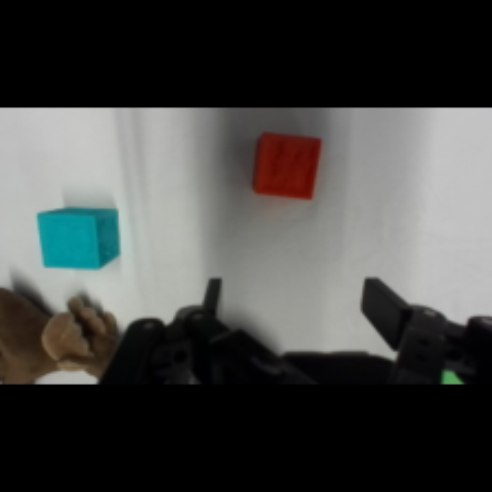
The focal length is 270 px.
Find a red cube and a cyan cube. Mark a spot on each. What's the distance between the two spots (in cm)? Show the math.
Red cube: at (286, 165), depth: about 24.9 cm
Cyan cube: at (77, 238), depth: about 26.4 cm
Gap across the image: about 21.6 cm
Depth gap = 26.4 - 24.9 = 1.5 cm
Distance = sqrt(gap across the image^2 + depth gap^2) = sqrt(21.6^2 + 1.5^2) = 21.7 cm
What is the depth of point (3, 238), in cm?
31.4
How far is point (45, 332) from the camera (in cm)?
28.8
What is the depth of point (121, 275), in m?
0.326
